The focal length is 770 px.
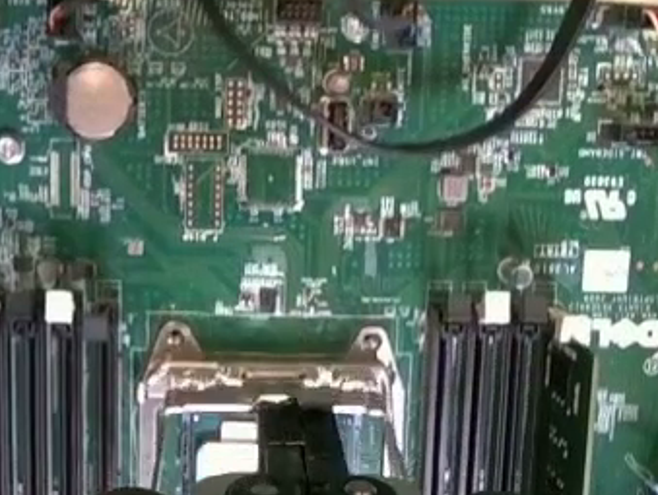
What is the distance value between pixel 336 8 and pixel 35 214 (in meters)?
0.100

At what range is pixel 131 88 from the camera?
198 mm

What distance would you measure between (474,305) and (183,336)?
81 millimetres

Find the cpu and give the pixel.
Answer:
[224,461]

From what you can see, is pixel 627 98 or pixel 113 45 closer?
pixel 113 45

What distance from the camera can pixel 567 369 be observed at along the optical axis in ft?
0.688

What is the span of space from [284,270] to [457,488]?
8.1cm

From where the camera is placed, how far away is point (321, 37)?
0.678 ft

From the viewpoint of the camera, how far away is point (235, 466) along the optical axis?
215 millimetres

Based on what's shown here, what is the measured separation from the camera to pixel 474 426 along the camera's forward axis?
22.7cm

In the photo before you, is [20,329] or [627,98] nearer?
[20,329]

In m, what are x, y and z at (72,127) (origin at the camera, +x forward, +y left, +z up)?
(0.197, 0.068, 0.032)

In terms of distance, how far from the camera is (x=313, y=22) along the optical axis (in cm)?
20.4

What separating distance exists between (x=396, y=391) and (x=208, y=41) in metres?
0.112

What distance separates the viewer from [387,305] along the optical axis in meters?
0.222

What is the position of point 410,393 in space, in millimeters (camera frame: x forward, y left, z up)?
(226, -23, -42)

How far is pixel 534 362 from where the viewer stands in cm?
22.4
